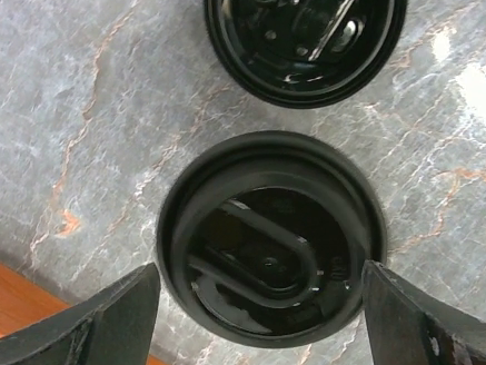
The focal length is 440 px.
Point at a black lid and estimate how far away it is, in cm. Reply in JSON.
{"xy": [306, 22], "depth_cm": 20.7}
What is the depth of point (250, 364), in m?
0.300
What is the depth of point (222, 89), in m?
0.236
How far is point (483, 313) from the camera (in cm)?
27.2
